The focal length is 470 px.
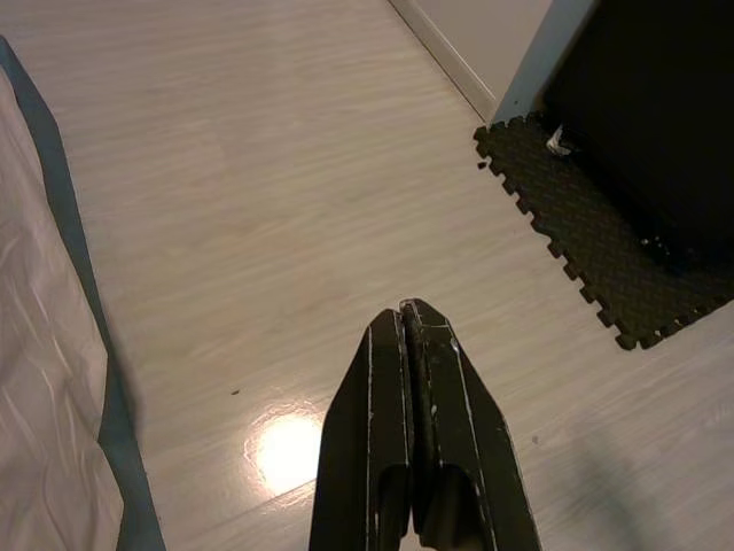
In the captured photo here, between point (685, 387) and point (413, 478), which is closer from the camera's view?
point (413, 478)

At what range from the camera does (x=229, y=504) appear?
0.663 meters

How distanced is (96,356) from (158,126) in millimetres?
622

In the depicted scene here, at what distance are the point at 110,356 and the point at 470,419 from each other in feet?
2.649

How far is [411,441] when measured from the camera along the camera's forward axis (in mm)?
71

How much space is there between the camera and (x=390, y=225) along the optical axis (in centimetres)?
92.8

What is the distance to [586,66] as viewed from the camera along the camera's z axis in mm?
926

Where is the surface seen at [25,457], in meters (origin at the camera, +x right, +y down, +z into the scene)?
(-0.247, 0.133, 0.334)

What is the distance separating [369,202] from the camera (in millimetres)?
947

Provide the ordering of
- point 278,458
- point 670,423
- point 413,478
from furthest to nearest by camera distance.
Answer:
point 670,423
point 278,458
point 413,478

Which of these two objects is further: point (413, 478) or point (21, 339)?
point (21, 339)

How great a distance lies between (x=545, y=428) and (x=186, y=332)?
62.6 centimetres

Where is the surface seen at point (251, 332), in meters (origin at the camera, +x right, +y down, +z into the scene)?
(-0.201, 0.102, 0.796)

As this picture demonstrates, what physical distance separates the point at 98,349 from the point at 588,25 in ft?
3.239

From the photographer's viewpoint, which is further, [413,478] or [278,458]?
[278,458]

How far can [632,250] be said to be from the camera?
0.956 meters

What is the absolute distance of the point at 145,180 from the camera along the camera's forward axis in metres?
0.905

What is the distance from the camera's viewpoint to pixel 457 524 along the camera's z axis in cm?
6.6

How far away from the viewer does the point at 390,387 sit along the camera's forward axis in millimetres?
79

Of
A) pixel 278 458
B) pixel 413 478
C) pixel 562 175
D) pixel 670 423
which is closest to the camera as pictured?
pixel 413 478

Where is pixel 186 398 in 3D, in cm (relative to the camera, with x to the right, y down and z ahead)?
(-28.6, 19.8, 72.8)

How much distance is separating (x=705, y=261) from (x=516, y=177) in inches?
15.66

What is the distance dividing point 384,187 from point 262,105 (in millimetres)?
338
